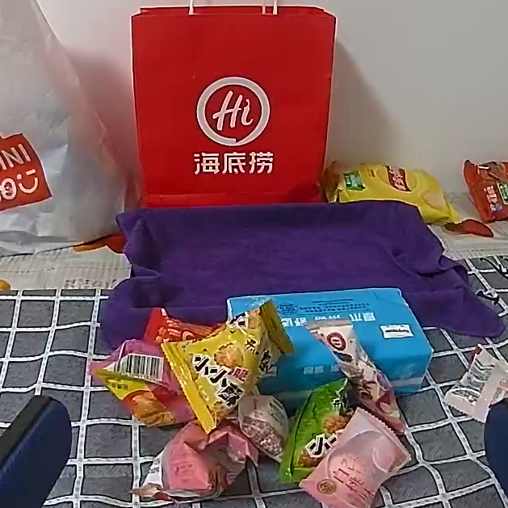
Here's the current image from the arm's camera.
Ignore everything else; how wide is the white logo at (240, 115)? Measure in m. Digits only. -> 0.084
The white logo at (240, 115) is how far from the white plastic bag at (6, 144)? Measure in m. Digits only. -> 0.270
